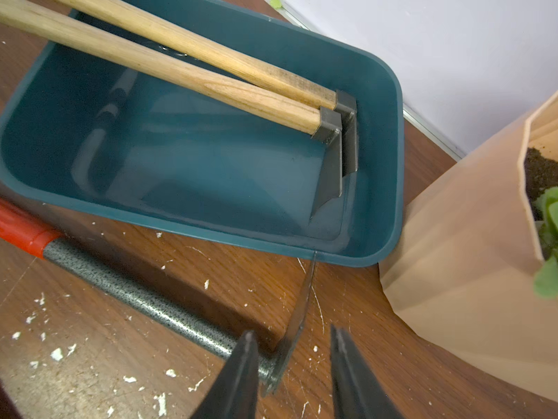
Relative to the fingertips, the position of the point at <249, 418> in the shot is lower.
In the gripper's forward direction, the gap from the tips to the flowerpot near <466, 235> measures 7 cm.
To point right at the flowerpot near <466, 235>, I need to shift 11 cm right and 1 cm up.
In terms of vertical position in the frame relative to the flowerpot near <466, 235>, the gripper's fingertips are further down.
